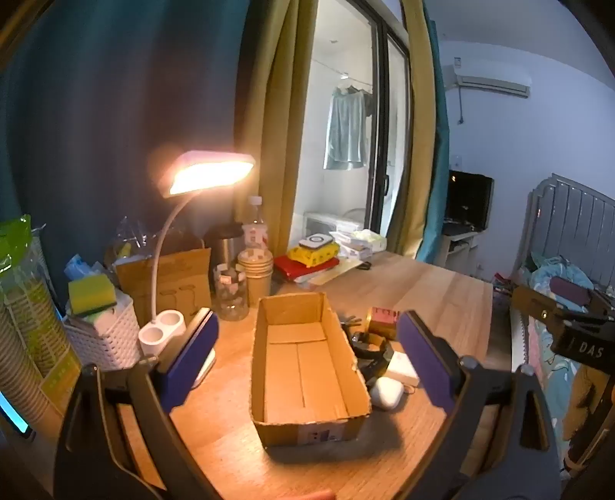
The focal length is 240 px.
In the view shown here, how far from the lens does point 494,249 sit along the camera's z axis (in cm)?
172.1

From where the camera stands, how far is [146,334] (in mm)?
270

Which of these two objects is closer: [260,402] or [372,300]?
[260,402]

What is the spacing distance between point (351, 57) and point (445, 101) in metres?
0.81

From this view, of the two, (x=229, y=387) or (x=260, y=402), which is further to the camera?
(x=229, y=387)

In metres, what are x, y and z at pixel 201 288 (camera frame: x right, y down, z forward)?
(-0.182, 0.069, 0.377)

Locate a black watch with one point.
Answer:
(369, 347)

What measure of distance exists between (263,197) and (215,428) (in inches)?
19.94

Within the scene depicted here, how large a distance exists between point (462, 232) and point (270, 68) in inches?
58.55

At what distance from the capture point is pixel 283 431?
184 mm

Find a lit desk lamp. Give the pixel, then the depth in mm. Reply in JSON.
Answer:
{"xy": [208, 173], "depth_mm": 199}

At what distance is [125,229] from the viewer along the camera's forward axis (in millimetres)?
327

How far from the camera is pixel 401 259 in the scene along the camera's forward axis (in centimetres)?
78.8

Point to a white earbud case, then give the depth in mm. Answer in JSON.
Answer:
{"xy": [386, 392], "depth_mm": 266}

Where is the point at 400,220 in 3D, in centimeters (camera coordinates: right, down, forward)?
(55.2, -16.6, 129.8)

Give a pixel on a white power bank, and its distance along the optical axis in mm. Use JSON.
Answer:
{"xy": [401, 368], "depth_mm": 301}

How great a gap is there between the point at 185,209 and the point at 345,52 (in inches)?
68.72

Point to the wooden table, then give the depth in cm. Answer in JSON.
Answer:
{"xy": [441, 293], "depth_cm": 56.5}

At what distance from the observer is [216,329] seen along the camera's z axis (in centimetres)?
10.3

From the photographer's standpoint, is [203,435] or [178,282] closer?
[203,435]

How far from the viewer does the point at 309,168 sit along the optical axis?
256.3 centimetres

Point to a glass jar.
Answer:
(230,293)

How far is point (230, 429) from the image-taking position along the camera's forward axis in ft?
0.72
